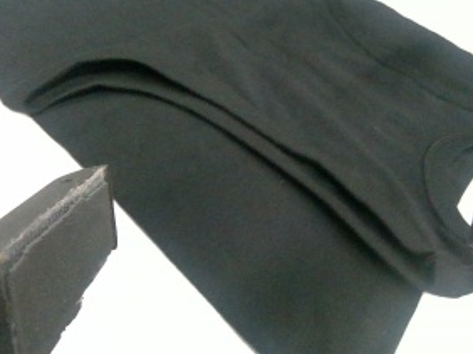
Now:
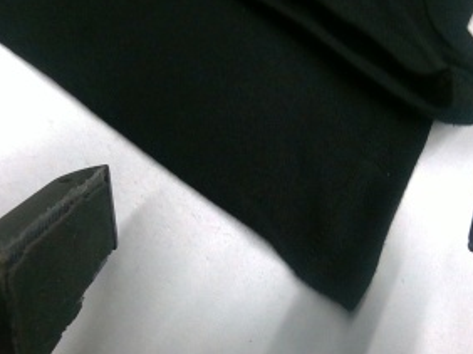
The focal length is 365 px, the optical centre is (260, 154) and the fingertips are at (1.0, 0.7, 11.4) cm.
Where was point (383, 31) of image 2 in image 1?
[386, 209]
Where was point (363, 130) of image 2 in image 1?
[366, 292]
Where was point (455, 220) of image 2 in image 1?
out of view
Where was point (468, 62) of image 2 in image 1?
[454, 239]
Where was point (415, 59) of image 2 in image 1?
[410, 238]
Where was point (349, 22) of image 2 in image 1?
[360, 201]
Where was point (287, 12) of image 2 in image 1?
[314, 187]
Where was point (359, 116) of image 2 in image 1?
[363, 280]
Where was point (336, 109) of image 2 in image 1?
[345, 272]
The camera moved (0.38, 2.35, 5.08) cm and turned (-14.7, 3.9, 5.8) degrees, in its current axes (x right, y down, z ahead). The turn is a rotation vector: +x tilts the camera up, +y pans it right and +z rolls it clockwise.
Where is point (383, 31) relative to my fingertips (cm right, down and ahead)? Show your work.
Same point in image 1: (386, 209)
Lens distortion: small
Corrected for the turn = (386, 209) rotated by (14.7, -3.9, -5.8) degrees = (359, 103)
Shift in y = 103 − 31 = 72 px
Pixels from centre = 103 − 154 = -51 px
Depth = (focal length × move down − pixels from centre × move ahead) / shift = (365 × 2.35 − (-51) × 5.08) / 72 = (857.75 − (-259.08)) / 72 = 1116.83 / 72 = 15.5 cm
Right of the camera = (x − centre x) × depth / focal length = (383 − 260) × 15.5 / 365 = 5.2 cm
Down from the camera = (y − centre y) × depth / focal length = (31 − 154) × 15.5 / 365 = -5.2 cm
From the fingertips = (right, down, depth) − fingertips = (5.2, -5.2, 15.5) − (1.0, 0.7, 11.4) = (4.2, -5.9, 4.1) cm
Between the fingers? no
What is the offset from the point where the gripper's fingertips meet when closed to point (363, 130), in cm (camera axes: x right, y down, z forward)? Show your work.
Same point in image 1: (366, 292)
Lens distortion: small
Corrected for the turn = (366, 292) rotated by (14.7, -3.9, -5.8) degrees = (342, 182)
Shift in y = 182 − 130 = 52 px
Pixels from centre = 182 − 154 = 28 px
Depth = (focal length × move down − pixels from centre × move ahead) / shift = (365 × 2.35 − 28 × 5.08) / 52 = (857.75 − 142.24) / 52 = 715.51 / 52 = 13.8 cm
Right of the camera = (x − centre x) × depth / focal length = (363 − 260) × 13.8 / 365 = 3.9 cm
Down from the camera = (y − centre y) × depth / focal length = (130 − 154) × 13.8 / 365 = -0.9 cm
From the fingertips = (right, down, depth) − fingertips = (3.9, -0.9, 13.8) − (1.0, 0.7, 11.4) = (2.9, -1.6, 2.4) cm
Between the fingers? no
